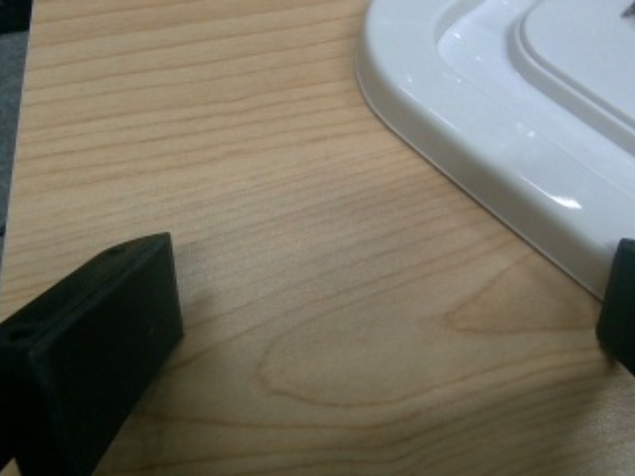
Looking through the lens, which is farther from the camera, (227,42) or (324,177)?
(227,42)

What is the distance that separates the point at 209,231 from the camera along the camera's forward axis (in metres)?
0.108

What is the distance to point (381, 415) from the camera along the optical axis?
88 mm

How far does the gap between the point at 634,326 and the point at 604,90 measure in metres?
0.072

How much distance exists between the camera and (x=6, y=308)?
101 millimetres

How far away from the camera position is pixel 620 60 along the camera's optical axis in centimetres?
11.5

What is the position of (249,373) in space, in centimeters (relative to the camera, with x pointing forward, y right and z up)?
(9.3, -1.4, -2.9)

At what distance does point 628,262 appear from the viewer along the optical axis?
7.0 centimetres

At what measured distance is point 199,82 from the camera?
0.128 meters

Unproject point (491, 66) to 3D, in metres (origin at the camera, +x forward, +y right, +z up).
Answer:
(0.119, 0.050, 0.049)

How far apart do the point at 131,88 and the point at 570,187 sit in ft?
0.400

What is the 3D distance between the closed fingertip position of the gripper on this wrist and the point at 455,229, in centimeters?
1.9

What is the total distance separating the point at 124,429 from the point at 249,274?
0.132 ft

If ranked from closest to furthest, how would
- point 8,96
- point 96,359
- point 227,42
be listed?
1. point 96,359
2. point 227,42
3. point 8,96

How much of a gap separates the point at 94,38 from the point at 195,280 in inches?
3.56

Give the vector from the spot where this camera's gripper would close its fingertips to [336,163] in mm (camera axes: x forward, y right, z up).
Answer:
(3, -13, 26)

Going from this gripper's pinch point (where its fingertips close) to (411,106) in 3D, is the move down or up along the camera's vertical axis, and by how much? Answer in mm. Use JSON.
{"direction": "up", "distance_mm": 40}

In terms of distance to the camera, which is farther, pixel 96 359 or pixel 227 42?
pixel 227 42

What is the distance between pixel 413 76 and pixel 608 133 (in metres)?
0.054

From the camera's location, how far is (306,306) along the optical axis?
0.099 m

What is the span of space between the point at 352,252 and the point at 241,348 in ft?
0.110

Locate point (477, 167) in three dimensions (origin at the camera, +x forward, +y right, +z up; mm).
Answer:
(103, 39, 17)

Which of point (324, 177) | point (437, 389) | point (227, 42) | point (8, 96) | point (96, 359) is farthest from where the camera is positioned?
point (8, 96)

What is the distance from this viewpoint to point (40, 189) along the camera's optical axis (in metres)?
0.115

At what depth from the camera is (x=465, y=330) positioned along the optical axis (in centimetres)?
9.4

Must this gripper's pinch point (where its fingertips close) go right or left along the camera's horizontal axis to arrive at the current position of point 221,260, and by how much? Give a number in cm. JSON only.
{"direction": "left", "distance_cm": 4.1}

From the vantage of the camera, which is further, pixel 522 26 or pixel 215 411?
pixel 522 26
